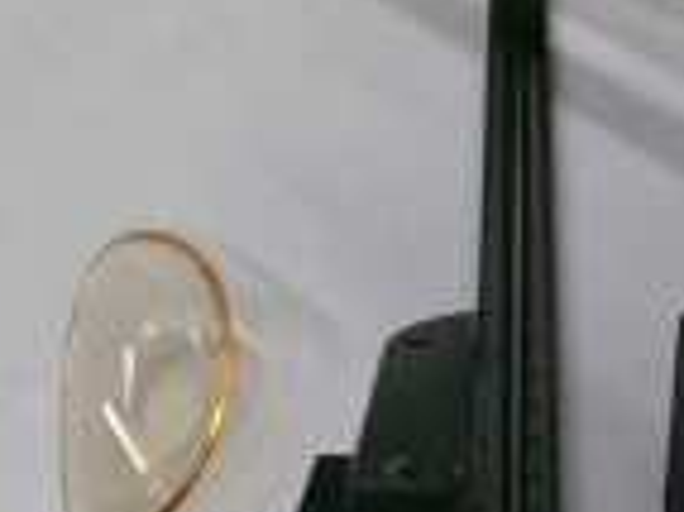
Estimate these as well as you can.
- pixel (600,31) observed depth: 6.8in
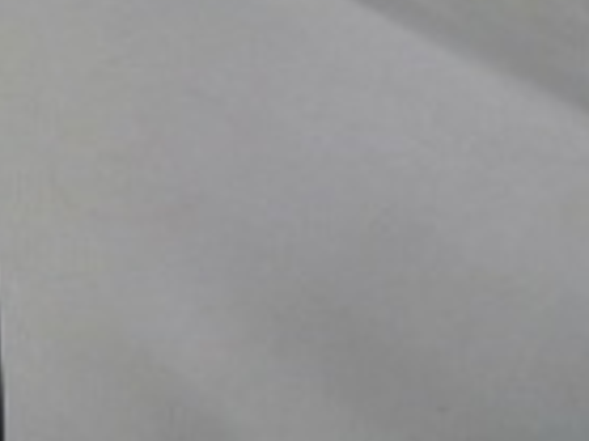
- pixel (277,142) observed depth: 7.5in
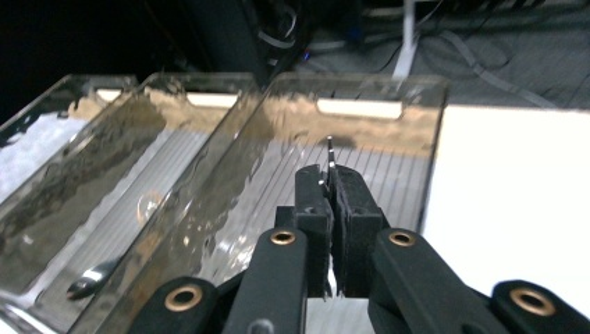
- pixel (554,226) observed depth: 8.5in
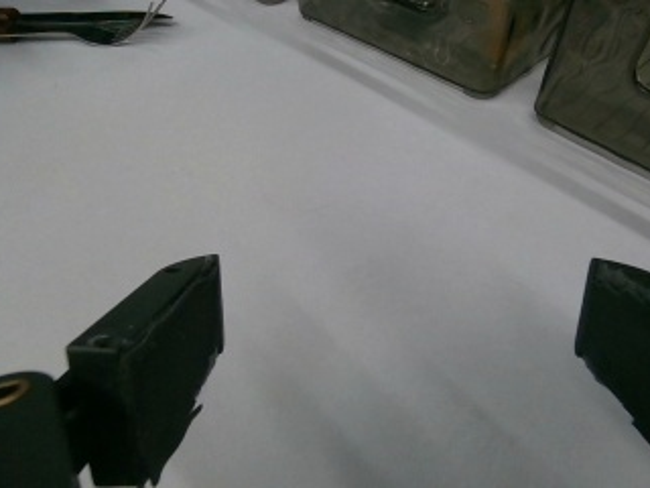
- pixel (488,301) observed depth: 5.7in
